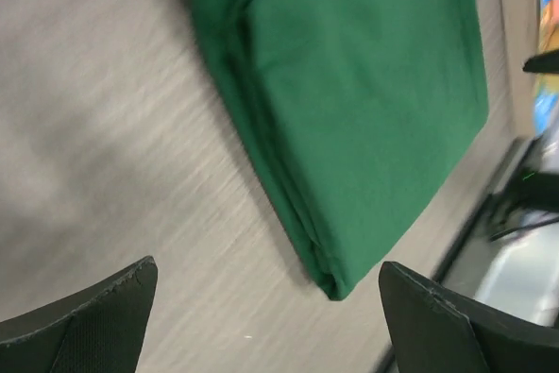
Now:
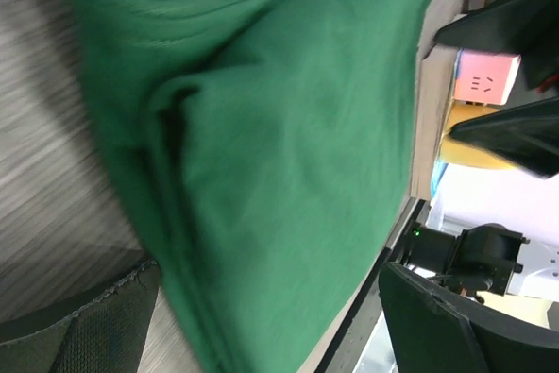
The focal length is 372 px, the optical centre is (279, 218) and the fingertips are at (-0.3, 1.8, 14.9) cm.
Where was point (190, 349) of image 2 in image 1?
[285, 231]
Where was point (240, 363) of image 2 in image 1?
[320, 229]
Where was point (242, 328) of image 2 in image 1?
[313, 187]
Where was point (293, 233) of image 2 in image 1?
[354, 128]
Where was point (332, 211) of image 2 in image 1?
[393, 113]
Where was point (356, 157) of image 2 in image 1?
[413, 67]
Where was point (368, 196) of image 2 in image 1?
[435, 108]
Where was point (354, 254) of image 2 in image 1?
[424, 159]
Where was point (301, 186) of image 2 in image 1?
[355, 86]
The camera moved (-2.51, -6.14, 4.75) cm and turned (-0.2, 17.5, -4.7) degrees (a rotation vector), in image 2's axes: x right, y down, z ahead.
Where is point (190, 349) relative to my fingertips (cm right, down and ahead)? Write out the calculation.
Same point in image 1: (285, 231)
Lens distortion: small
Corrected for the turn = (285, 231) rotated by (0.2, -17.5, 4.7) degrees = (167, 226)
Parallax in y = 226 - 349 = -123 px
Pixels from centre = 226 - 218 = 8 px
Depth = (focal length * move down - pixels from centre * move ahead) / parallax = (372 * (-6.14) - 8 * 4.75) / (-123) = (-2284.08 - 38) / (-123) = -2322.08 / (-123) = 18.9 cm
Right of the camera = (x - centre x) * depth / focal length = (190 - 279) * 18.9 / 372 = -4.5 cm
Down from the camera = (y - centre y) * depth / focal length = (349 - 218) * 18.9 / 372 = 6.7 cm
Offset = (right, down, depth) - fingertips = (-4.5, 6.7, 18.9) - (-0.3, 1.8, 14.9) = (-4.2, 4.9, 4.0) cm
Would closing now pinch that exact spot? no
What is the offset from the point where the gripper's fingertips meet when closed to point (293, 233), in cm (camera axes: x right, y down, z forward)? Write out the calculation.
Same point in image 1: (354, 128)
Lens distortion: small
Corrected for the turn = (354, 128) rotated by (0.2, -17.5, 4.7) degrees = (246, 130)
Parallax in y = 130 - 233 = -103 px
Pixels from centre = 130 - 218 = -88 px
Depth = (focal length * move down - pixels from centre * move ahead) / parallax = (372 * (-6.14) - (-88) * 4.75) / (-103) = (-2284.08 - (-418)) / (-103) = -1866.08 / (-103) = 18.1 cm
Right of the camera = (x - centre x) * depth / focal length = (293 - 279) * 18.1 / 372 = 0.7 cm
Down from the camera = (y - centre y) * depth / focal length = (233 - 218) * 18.1 / 372 = 0.7 cm
Offset = (right, down, depth) - fingertips = (0.7, 0.7, 18.1) - (-0.3, 1.8, 14.9) = (1.0, -1.1, 3.2) cm
Would closing now pinch that exact spot? no
